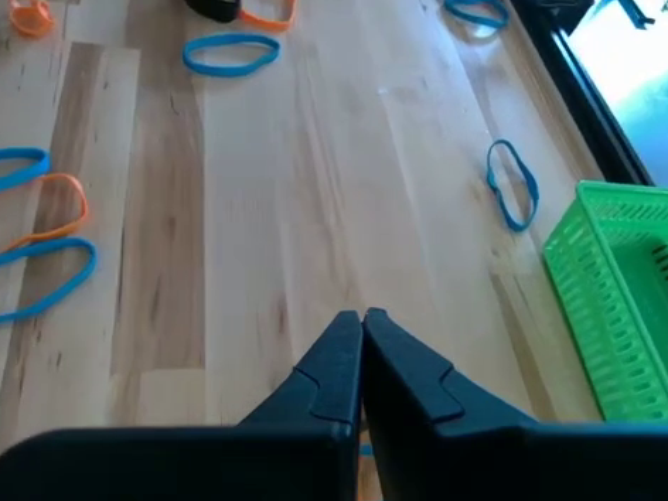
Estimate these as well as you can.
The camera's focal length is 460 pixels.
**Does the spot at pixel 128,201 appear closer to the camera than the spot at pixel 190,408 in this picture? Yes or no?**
No.

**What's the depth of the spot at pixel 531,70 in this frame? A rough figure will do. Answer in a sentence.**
In this image, the depth of the spot at pixel 531,70 is roughly 17in.

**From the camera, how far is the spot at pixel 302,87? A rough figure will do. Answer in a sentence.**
In this image, the depth of the spot at pixel 302,87 is roughly 13in.

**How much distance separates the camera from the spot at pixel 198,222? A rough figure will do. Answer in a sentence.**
The spot at pixel 198,222 sits 10in from the camera.

